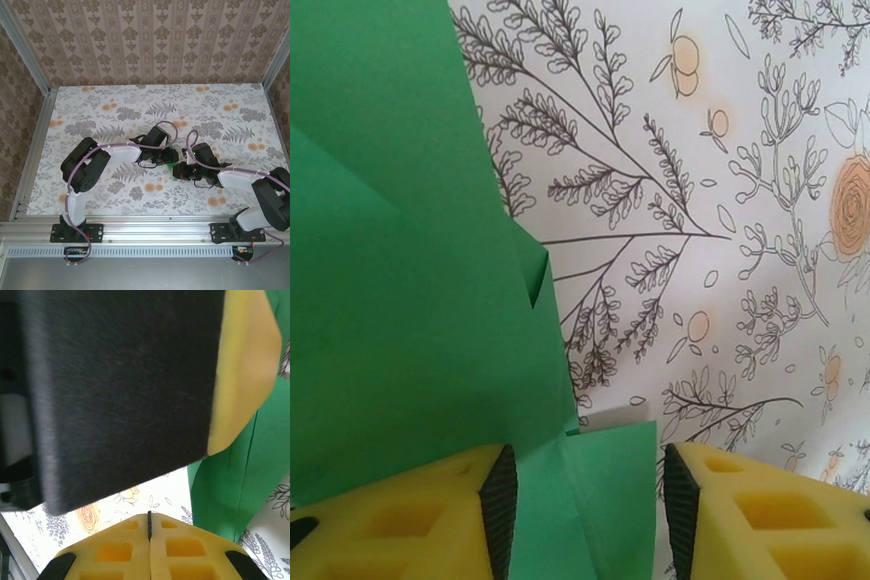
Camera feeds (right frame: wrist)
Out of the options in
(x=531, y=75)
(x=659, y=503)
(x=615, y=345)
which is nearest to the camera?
(x=531, y=75)

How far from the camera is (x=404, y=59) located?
7.1 cm

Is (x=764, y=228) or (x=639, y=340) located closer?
(x=639, y=340)

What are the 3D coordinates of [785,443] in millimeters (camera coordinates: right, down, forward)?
(77, 57, 175)

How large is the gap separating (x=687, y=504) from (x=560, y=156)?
2.70 inches

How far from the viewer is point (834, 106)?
0.523 feet

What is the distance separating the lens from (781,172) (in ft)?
0.478

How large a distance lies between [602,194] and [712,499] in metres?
0.065

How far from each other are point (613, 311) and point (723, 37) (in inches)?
3.00

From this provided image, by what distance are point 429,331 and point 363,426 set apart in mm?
19

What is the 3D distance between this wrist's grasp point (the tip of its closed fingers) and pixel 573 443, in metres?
0.014

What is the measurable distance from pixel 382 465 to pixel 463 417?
1.6cm

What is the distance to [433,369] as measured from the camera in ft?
0.271

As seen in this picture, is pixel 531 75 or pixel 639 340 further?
pixel 639 340

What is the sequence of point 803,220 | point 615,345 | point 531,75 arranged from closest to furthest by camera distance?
point 531,75 < point 615,345 < point 803,220

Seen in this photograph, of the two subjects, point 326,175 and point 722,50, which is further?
point 722,50

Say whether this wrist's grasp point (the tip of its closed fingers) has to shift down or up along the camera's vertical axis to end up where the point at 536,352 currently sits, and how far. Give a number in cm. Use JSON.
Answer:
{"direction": "up", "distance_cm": 2.2}

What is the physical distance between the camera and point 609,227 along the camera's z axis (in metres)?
0.106

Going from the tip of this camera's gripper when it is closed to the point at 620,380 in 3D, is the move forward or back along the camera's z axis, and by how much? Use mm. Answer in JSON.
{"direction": "forward", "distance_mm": 22}

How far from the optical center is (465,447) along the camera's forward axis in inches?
3.58

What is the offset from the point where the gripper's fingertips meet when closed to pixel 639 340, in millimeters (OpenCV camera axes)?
(13, -22, 25)

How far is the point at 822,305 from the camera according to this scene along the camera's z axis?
176 mm

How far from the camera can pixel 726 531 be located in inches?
2.36

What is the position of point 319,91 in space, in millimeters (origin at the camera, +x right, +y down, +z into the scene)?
(-36, -28, 65)

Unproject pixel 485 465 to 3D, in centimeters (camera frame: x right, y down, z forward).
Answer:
(-1.6, 3.0, 8.0)

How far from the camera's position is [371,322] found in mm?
75

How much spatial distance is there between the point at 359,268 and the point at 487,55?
4.4cm
